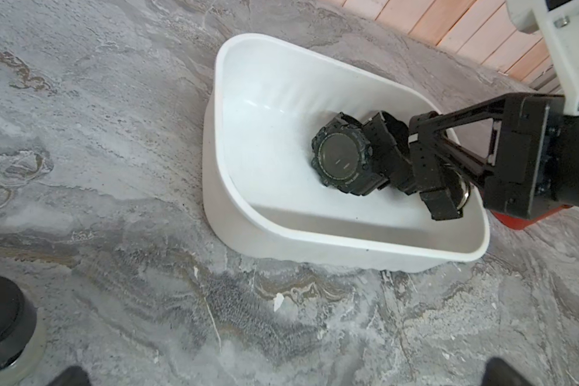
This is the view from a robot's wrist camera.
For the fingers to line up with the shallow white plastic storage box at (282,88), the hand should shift 3 mm to the left.
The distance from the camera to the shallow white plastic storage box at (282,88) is 347 mm.
